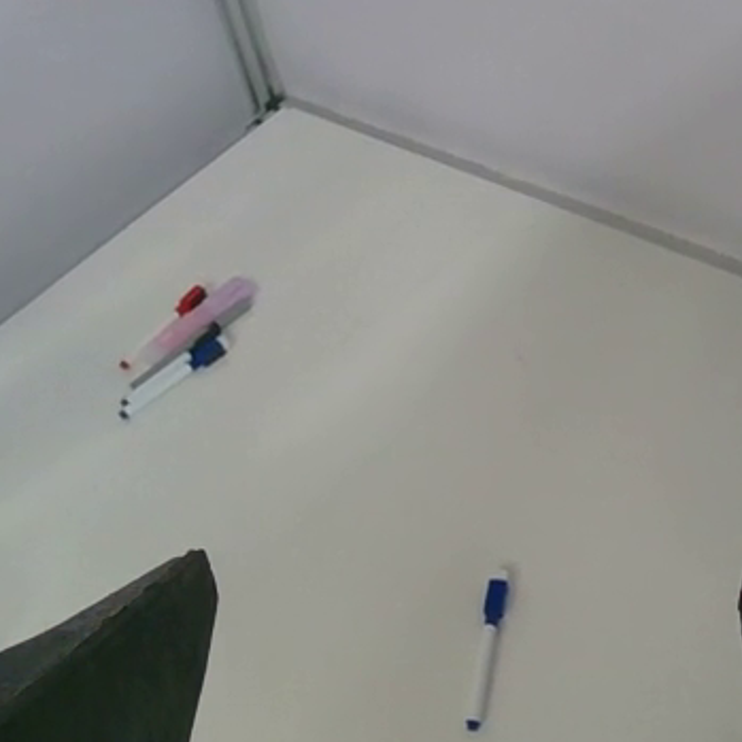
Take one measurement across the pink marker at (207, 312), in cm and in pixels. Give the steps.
Actual size: about 13.3 cm
Edge pixels: (131, 369), (251, 281)
Size in the image = sqrt((251 - 131)^2 + (369 - 281)^2) = 149 px
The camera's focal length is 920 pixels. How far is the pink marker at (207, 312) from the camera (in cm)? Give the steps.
Distance = focal length * actual size / size in the image = 920 * 13.3 / 149 = 82.1 cm
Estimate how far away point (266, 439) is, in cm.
74.1
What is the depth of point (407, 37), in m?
0.865
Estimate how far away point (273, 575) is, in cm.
66.4
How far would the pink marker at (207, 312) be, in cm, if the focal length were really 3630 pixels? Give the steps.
Distance = focal length * actual size / size in the image = 3630 * 13.3 / 149 = 324.0 cm
